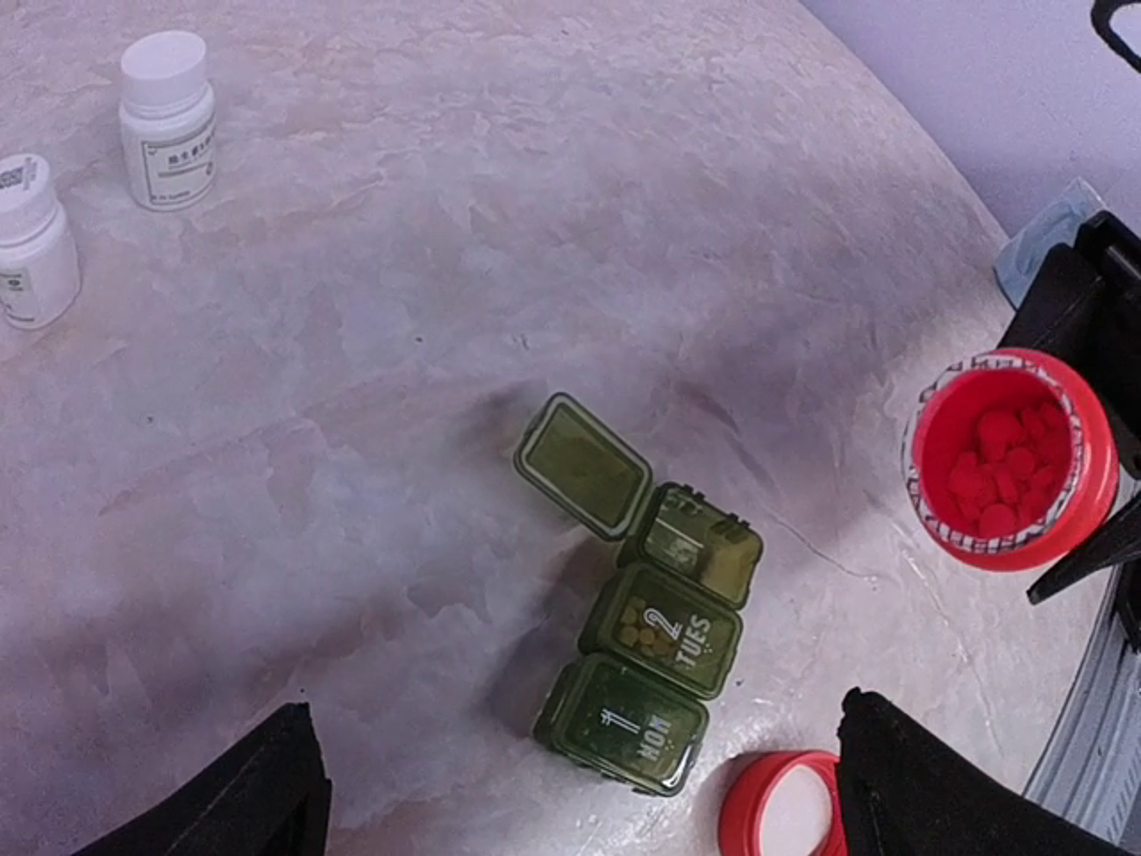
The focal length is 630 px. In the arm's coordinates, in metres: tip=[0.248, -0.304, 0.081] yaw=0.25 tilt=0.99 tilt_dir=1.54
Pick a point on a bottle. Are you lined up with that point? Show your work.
Bottle: at (168, 102)
Where the gripper would land if lowered straight down: (473, 737)
Error right in the image ≈ -0.121 m
Error up in the image ≈ 0.160 m
Image right, in the arm's axes = (cos(yaw), sin(yaw)) = (cos(0.25), sin(0.25)) = (0.969, 0.247)
Image up, in the arm's axes = (-sin(yaw), cos(yaw)) = (-0.247, 0.969)
Move = error right × image right + error up × image up = -0.121 × (0.969, 0.247) + 0.160 × (-0.247, 0.969) = (-0.157, 0.125) m
Goal = tip + move = (0.248, -0.304) + (-0.157, 0.125) = (0.091, -0.179) m
Distance to move = √((-0.157)² + 0.125²) = 0.201 m
Lined up (within 0.02 m)? 0.201 ≥ 0.02, so no
